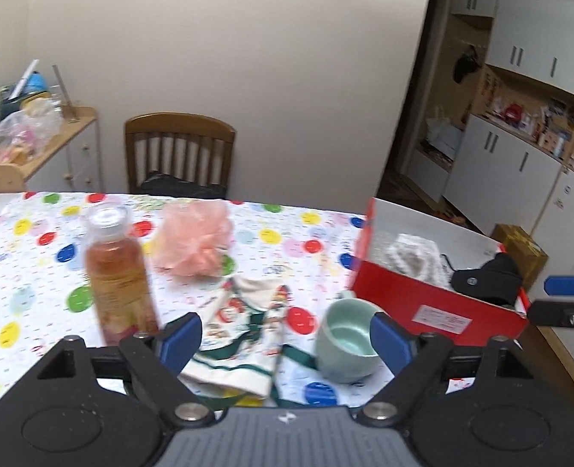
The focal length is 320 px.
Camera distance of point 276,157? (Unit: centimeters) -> around 132.6 cm
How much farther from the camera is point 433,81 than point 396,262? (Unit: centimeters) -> around 217.6 cm
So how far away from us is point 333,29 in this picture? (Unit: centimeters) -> around 105.5 cm
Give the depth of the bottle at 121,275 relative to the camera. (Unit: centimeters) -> around 25.4 cm
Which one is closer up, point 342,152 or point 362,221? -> point 362,221
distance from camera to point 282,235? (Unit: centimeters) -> around 59.7 cm
